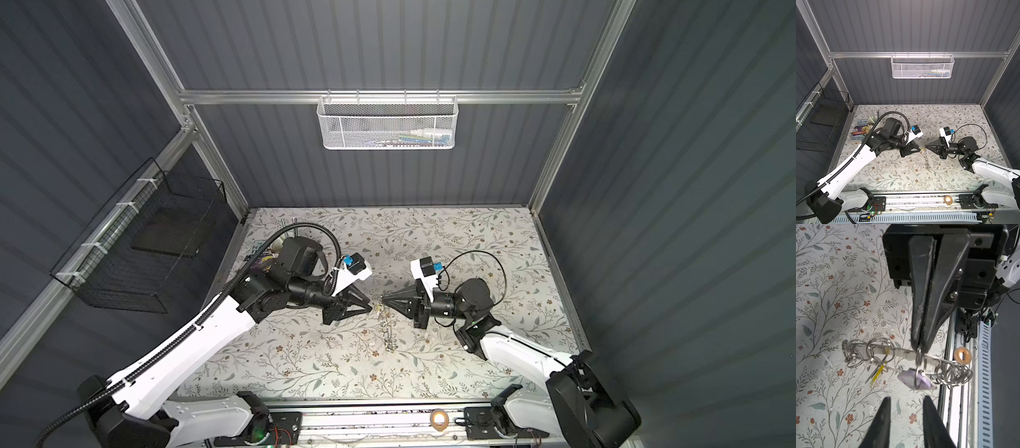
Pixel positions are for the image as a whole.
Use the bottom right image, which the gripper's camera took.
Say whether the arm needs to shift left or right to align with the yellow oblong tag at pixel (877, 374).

left

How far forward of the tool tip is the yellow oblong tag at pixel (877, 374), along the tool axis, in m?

0.184

